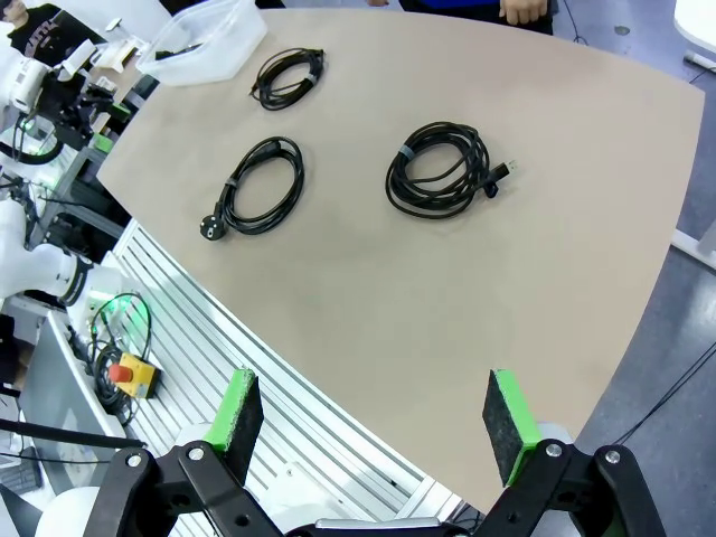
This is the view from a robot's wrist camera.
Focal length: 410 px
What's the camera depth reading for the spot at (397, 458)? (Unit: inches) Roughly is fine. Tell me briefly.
Somewhere near 21in.

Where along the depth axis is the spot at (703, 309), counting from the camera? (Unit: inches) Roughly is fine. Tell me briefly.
Looks like 39in.

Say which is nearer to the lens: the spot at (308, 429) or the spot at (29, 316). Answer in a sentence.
I'd say the spot at (308, 429).

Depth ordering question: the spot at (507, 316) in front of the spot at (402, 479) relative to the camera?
Yep.

